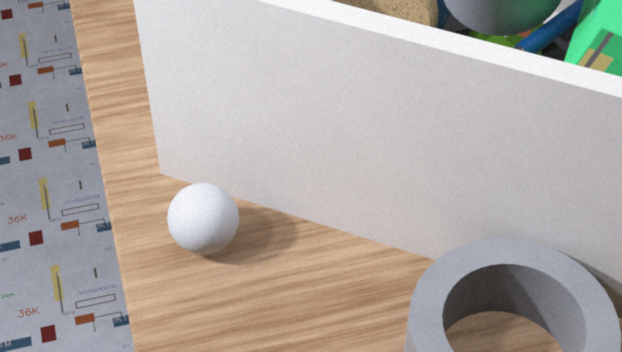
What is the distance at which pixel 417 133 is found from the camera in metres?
0.58

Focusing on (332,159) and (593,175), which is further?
(332,159)

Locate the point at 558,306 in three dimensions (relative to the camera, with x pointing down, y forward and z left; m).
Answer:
(0.073, 0.599, -0.138)

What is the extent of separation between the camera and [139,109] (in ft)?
2.41

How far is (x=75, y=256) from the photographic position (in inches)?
63.63

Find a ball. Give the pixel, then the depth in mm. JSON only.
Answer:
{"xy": [203, 218], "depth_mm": 626}

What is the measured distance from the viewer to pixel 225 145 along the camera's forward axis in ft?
2.13

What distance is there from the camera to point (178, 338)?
618mm

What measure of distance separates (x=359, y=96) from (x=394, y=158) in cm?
4.7

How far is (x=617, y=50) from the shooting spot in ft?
1.84

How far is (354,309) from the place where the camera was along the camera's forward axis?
631 millimetres

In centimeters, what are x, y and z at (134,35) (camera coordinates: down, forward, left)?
(-10.2, 78.1, 12.8)

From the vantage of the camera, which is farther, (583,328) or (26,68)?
(26,68)

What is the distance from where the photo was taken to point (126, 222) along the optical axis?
0.67 metres

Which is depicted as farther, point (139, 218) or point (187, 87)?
point (139, 218)

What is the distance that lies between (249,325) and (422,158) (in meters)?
0.14

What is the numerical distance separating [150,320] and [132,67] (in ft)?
0.69

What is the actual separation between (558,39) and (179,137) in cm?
24.1
